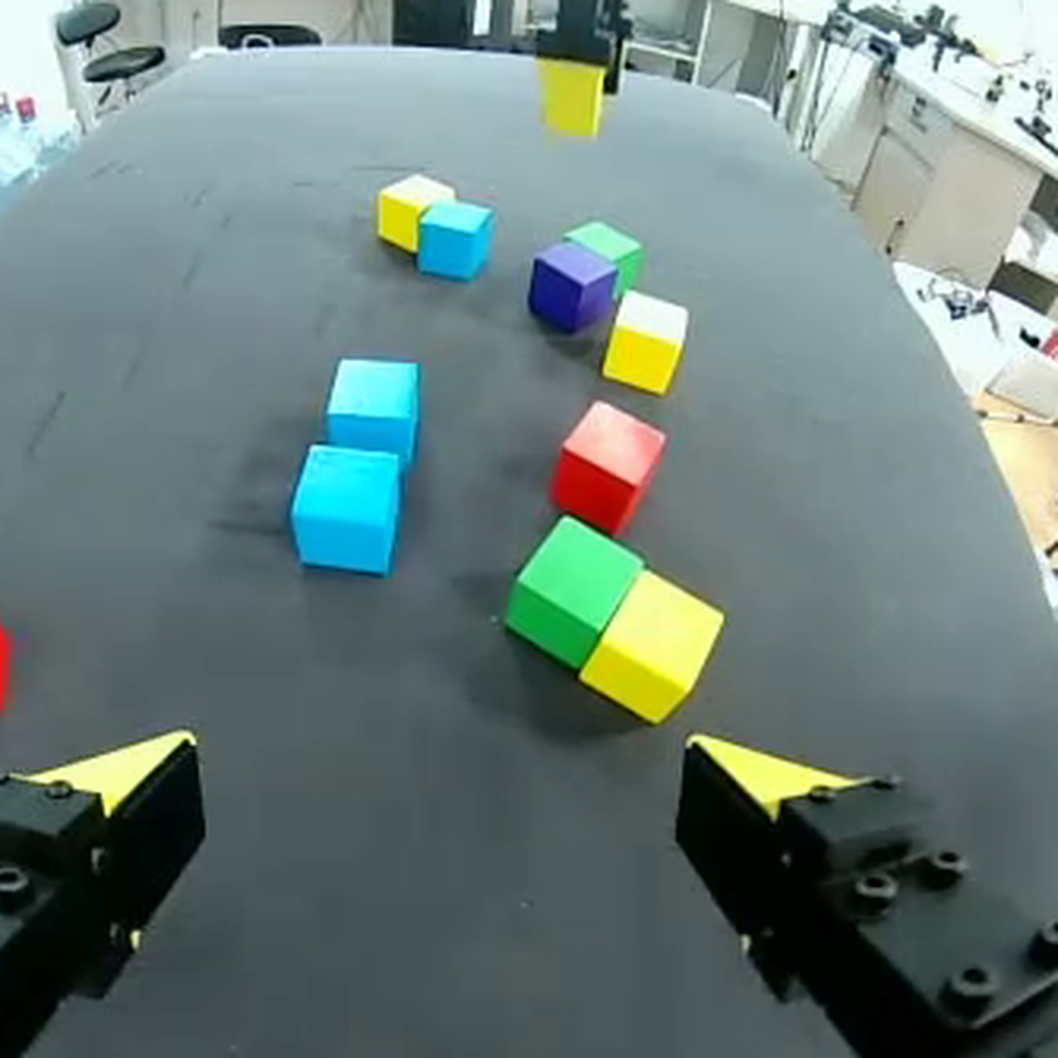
Which edge of the image, left or right, should be trimmed inward to remove the blue cube at x=348, y=491 while keeping the red cube at x=607, y=465?
=> Left.
If I stand where the camera is, which way do I move my hand to go from the blue cube at x=348, y=491 to the green cube at x=573, y=585, left or right?
=> Right.
